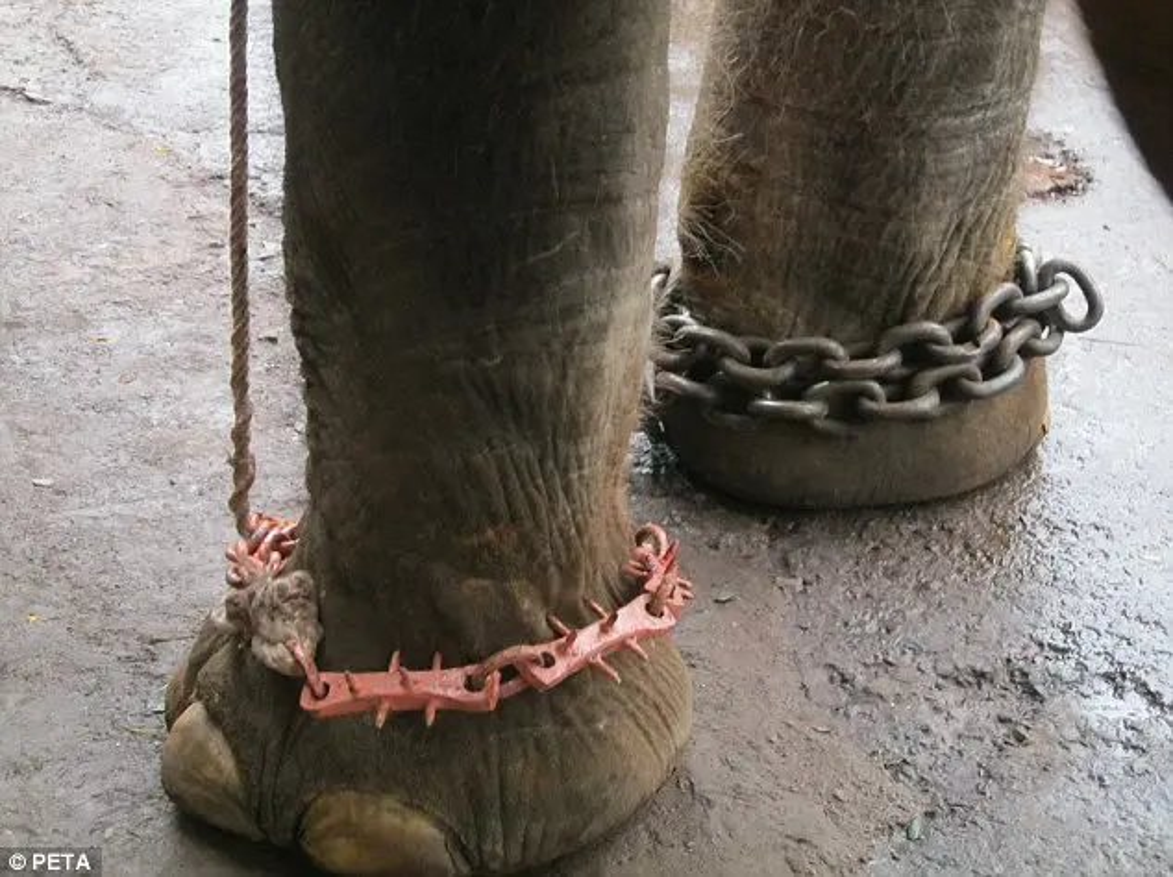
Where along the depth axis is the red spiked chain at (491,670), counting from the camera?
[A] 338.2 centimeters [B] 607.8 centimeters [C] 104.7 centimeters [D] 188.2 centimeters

[D] 188.2 centimeters

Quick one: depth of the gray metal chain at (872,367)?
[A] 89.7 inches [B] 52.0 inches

[A] 89.7 inches

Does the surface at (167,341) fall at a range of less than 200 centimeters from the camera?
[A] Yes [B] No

[B] No

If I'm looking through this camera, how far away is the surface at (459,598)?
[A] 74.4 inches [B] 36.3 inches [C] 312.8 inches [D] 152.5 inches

[A] 74.4 inches

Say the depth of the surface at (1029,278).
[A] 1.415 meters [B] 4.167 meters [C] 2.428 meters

[C] 2.428 meters

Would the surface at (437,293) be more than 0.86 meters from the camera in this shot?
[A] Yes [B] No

[A] Yes

